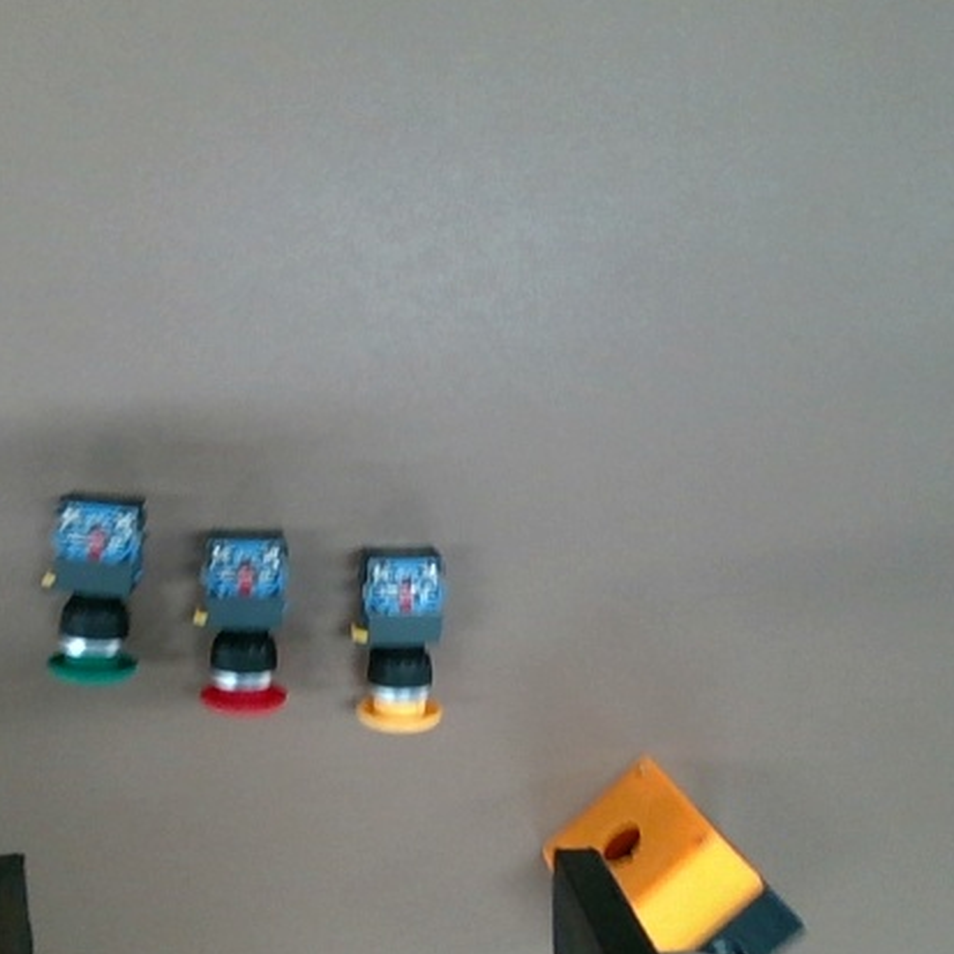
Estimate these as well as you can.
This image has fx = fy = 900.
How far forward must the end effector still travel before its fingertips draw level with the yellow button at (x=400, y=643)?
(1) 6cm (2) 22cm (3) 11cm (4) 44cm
(2)
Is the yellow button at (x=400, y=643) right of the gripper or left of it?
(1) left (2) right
(2)
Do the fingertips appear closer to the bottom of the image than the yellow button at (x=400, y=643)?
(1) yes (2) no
(1)
